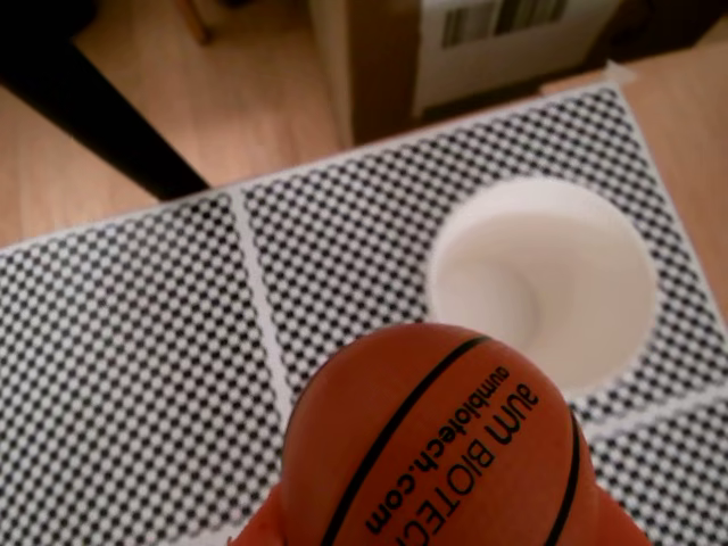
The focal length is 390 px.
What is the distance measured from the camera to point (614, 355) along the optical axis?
17.2 cm

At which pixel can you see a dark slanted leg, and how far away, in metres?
(102, 113), 0.190 metres

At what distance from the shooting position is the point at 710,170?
0.27m

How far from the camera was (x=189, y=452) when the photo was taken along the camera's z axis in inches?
9.75

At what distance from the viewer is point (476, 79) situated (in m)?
0.48

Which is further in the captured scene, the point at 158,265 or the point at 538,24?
the point at 538,24

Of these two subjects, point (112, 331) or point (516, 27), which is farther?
point (516, 27)

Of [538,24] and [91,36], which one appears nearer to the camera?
[538,24]

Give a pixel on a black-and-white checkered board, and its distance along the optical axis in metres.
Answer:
(137, 342), 0.258 metres

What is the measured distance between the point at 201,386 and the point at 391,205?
172 mm

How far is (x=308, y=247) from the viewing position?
0.27 metres

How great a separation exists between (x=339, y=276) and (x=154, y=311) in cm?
12.4

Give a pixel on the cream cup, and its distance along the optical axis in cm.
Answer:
(542, 279), 22.3 cm

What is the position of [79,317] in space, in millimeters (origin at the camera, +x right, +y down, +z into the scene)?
(-186, 26, 260)

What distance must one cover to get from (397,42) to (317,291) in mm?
274

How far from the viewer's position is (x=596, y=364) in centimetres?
17.5

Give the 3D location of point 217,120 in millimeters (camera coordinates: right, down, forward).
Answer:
(-296, -326, 813)

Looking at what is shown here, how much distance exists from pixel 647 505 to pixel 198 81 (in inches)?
37.80

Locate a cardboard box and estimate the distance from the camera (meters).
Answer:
(478,44), 0.420 meters

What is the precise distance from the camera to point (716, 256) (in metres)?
0.26

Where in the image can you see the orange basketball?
(439, 445)

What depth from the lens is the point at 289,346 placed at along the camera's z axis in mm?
257
